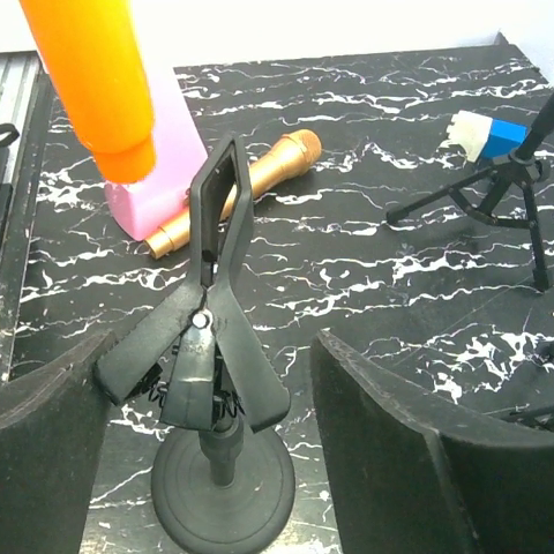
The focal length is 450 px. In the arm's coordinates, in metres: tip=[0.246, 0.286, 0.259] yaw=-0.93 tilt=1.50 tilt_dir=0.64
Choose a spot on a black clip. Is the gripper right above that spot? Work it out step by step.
Black clip: at (201, 312)
Spot straight below the gripper: (211, 341)
Gap right in the picture ≈ -0.003 m
Gap up in the picture ≈ -0.010 m (measured parallel to the ground, though from here the point appears above the landing spot)
Picture right, in the arm's axes = (cos(yaw), sin(yaw)) = (cos(-0.93), sin(-0.93)) = (0.598, -0.802)
Picture up, in the arm's axes = (-sin(yaw), cos(yaw)) = (0.802, 0.598)
Move = gap right × picture right + gap up × picture up = -0.003 × (0.598, -0.802) + (-0.010) × (0.802, 0.598) = (-0.010, -0.004) m
New position = tip + move = (0.246, 0.286) + (-0.010, -0.004) = (0.236, 0.282) m
Distance to move = √((-0.010)² + (-0.004)²) = 0.011 m
Lined up (within 0.02 m)? 0.011 < 0.02, so yes
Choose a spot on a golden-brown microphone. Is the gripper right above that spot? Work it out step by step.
Golden-brown microphone: at (297, 150)
Spot straight below the gripper: (211, 341)
Gap right in the picture ≈ 0.091 m
Gap up in the picture ≈ 0.341 m
Picture right, in the arm's axes = (cos(yaw), sin(yaw)) = (cos(-0.93), sin(-0.93)) = (0.598, -0.802)
Picture up, in the arm's axes = (-sin(yaw), cos(yaw)) = (0.802, 0.598)
Move = gap right × picture right + gap up × picture up = 0.091 × (0.598, -0.802) + 0.341 × (0.802, 0.598) = (0.328, 0.131) m
New position = tip + move = (0.246, 0.286) + (0.328, 0.131) = (0.574, 0.417) m
Distance to move = √(0.328² + 0.131²) = 0.353 m
Lined up (within 0.02 m)? 0.353 ≥ 0.02, so no
